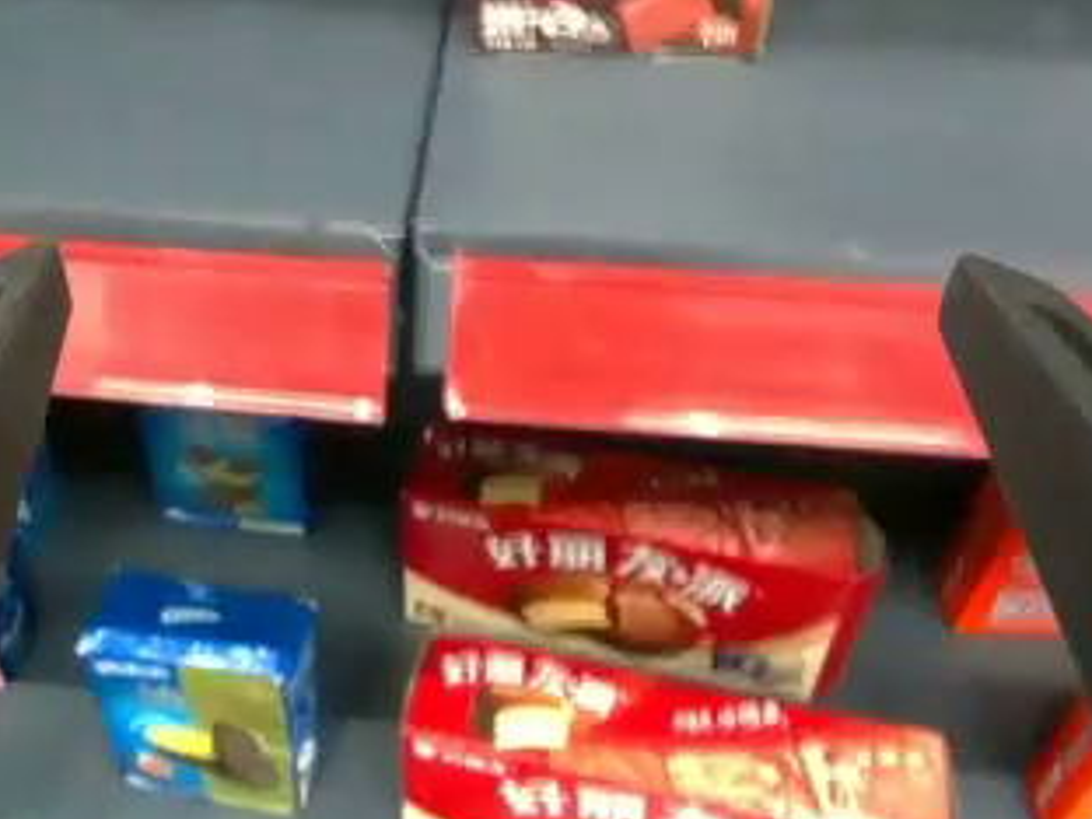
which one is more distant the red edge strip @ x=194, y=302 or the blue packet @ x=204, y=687 That's the blue packet.
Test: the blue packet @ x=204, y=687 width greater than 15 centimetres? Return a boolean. False
